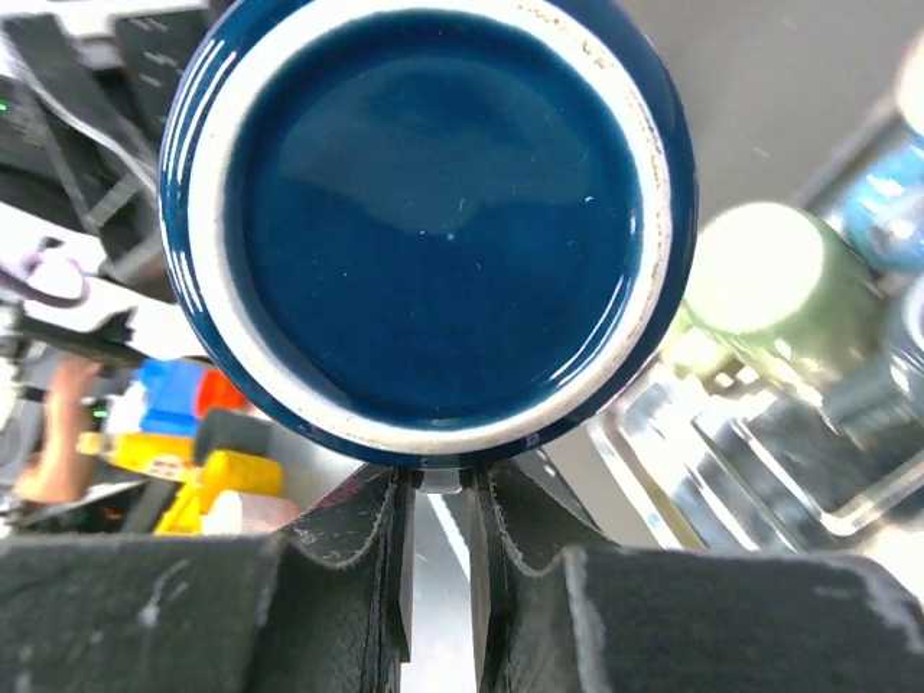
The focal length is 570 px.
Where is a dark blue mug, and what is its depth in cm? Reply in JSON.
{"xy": [428, 202], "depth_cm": 8.7}
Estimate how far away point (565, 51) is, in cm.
7.7
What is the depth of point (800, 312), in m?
0.283
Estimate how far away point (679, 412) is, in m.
0.405
